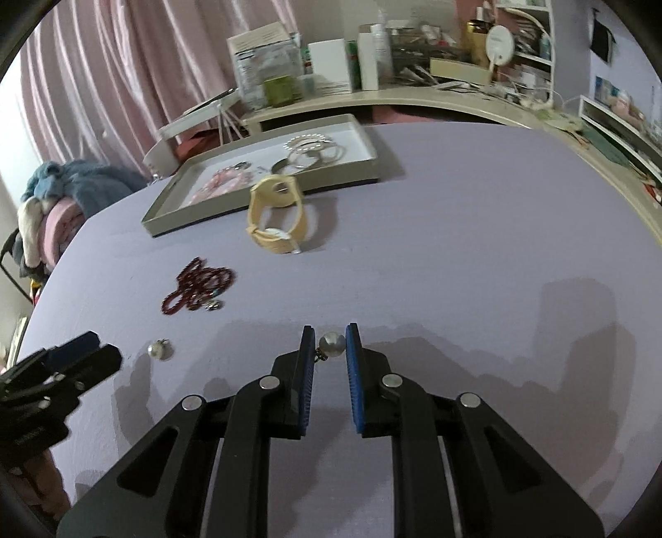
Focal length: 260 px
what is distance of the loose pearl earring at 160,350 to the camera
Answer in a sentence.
The loose pearl earring at 160,350 sits 0.159 m from the camera.
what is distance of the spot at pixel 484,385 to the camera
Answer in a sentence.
The spot at pixel 484,385 sits 0.115 m from the camera.
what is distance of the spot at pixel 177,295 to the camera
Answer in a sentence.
The spot at pixel 177,295 sits 0.200 m from the camera.
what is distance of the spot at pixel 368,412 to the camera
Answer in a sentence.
The spot at pixel 368,412 sits 0.066 m from the camera.
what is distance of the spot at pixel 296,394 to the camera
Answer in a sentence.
The spot at pixel 296,394 sits 0.072 m from the camera.
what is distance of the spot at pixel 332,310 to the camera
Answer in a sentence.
The spot at pixel 332,310 sits 0.167 m from the camera.
